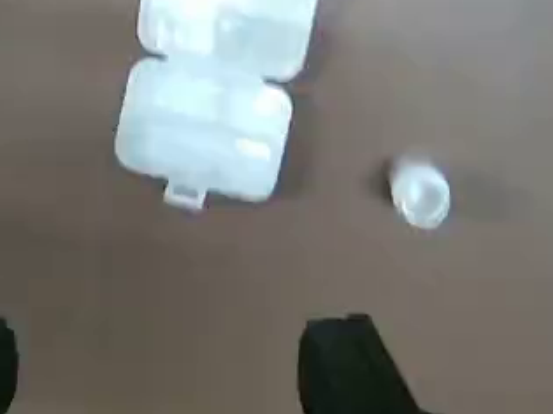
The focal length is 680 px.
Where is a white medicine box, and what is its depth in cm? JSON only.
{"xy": [225, 13], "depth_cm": 43.0}
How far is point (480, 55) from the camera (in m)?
0.422
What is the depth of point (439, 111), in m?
0.433
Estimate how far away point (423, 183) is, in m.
0.401
